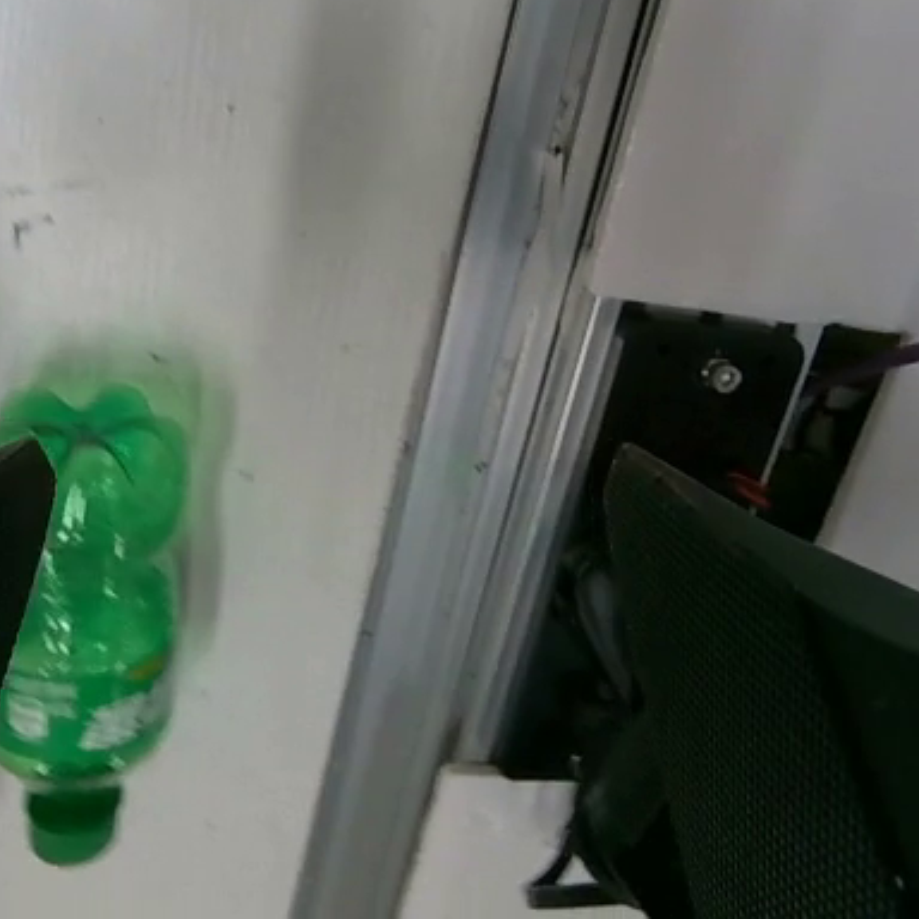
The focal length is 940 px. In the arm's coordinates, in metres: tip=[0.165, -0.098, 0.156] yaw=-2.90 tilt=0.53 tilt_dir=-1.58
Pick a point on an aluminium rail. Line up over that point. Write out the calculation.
Aluminium rail: pixel (496, 369)
Spot straight below the gripper: (272, 235)
Offset right in the image ≈ 0.074 m
Offset up in the image ≈ -0.048 m
Image right, in the arm's axes = (cos(yaw), sin(yaw)) = (cos(-2.90), sin(-2.90)) = (-0.971, -0.239)
Image up, in the arm's axes = (-sin(yaw), cos(yaw)) = (0.239, -0.971)
Move = offset right × image right + offset up × image up = 0.074 × (-0.971, -0.239) + (-0.048) × (0.239, -0.971) = (-0.083, 0.029) m
New position = tip + move = (0.165, -0.098) + (-0.083, 0.029) = (0.082, -0.069) m
Distance to move = √((-0.083)² + 0.029²) = 0.088 m
Lined up already (within 0.02 m)? 0.088 ≥ 0.02, so no
